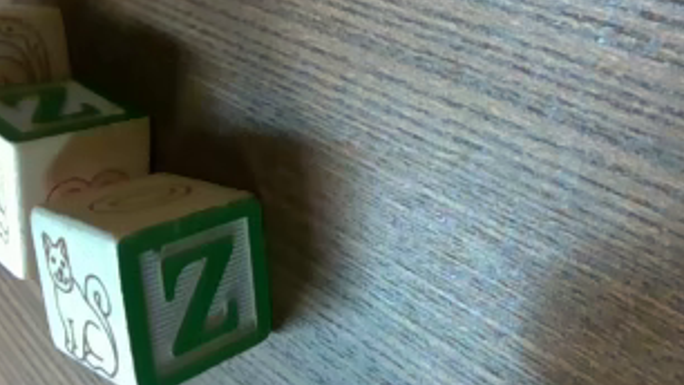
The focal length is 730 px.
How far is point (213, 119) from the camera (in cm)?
13.9
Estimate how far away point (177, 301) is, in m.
0.124
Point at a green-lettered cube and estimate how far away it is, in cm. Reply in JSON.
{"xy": [148, 245], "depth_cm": 11.9}
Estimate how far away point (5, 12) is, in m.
0.155
